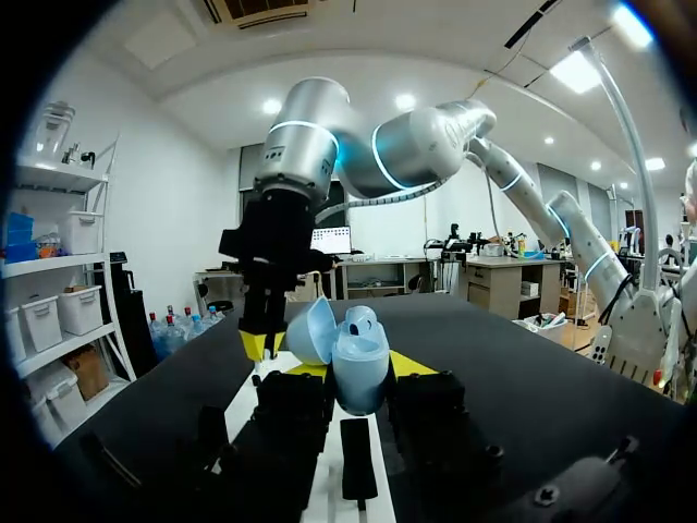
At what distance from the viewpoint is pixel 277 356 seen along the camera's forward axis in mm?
320

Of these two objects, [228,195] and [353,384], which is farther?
[228,195]

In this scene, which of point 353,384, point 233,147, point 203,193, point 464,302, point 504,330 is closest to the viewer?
point 353,384

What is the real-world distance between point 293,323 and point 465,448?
0.272 feet

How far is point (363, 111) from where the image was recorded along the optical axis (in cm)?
219.4

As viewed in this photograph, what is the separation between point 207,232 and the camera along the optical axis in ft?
7.87

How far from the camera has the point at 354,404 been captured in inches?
3.44

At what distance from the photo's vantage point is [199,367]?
0.878ft

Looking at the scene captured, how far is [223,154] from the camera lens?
8.599 ft

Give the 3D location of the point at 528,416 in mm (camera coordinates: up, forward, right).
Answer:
(-152, 145, 171)

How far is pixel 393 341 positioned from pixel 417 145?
1.030 feet

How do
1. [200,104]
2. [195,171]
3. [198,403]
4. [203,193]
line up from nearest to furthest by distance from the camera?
1. [198,403]
2. [200,104]
3. [195,171]
4. [203,193]

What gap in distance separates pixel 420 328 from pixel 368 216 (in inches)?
97.35

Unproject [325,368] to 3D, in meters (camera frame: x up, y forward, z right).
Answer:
(-0.044, 0.091, -0.015)

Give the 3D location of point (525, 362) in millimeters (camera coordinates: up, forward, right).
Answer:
(-140, 248, 242)

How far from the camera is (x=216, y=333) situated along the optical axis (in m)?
0.41

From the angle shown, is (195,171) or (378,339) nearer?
(378,339)

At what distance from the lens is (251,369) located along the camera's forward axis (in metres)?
0.28

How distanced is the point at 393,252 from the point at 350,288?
0.69 meters

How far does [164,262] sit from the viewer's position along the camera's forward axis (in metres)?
1.63

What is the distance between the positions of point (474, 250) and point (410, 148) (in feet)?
6.78

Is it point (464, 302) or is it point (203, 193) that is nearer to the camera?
point (464, 302)

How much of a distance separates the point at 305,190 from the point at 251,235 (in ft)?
0.25
